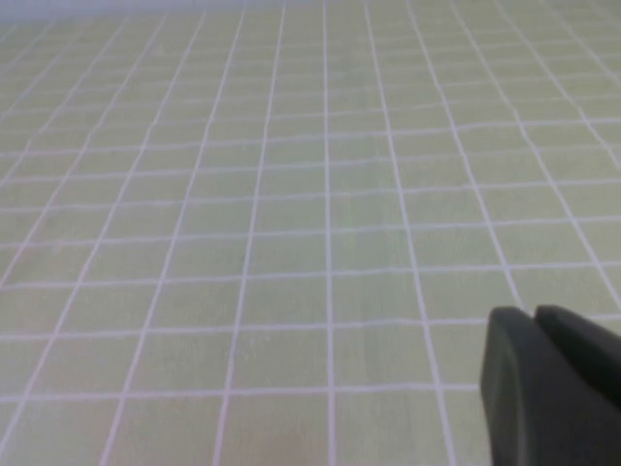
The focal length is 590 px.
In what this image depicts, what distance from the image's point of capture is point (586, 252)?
33.8 centimetres

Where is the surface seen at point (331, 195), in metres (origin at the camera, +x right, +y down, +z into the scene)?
(0.016, -0.035, 0.407)

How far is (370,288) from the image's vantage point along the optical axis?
1.073 ft

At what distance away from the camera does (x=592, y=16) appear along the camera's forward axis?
0.648 m

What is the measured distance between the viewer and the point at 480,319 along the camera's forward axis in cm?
30.3

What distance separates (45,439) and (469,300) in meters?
0.216

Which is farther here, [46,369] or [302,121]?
[302,121]

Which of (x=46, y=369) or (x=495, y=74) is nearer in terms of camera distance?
(x=46, y=369)

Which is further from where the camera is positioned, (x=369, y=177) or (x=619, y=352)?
(x=369, y=177)

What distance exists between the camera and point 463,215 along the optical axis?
37.7cm

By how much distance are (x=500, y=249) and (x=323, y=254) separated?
0.341 ft

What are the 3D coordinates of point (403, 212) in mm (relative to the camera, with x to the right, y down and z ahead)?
(62, -22, 385)

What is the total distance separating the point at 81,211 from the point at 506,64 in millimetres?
403

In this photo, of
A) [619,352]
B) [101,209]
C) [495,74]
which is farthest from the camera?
[495,74]

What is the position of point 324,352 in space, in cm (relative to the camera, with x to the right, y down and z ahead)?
(0.8, 5.3, 29.1)

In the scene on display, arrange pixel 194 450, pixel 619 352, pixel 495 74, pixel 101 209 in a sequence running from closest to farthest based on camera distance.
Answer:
pixel 619 352, pixel 194 450, pixel 101 209, pixel 495 74

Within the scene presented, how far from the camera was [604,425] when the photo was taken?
0.243ft

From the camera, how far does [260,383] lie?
0.278 metres

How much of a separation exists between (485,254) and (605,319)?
73 mm

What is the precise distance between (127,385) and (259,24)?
55.2 cm

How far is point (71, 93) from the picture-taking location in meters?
0.586

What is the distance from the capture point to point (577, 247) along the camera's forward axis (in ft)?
1.125

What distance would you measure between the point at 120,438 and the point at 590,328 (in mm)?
214
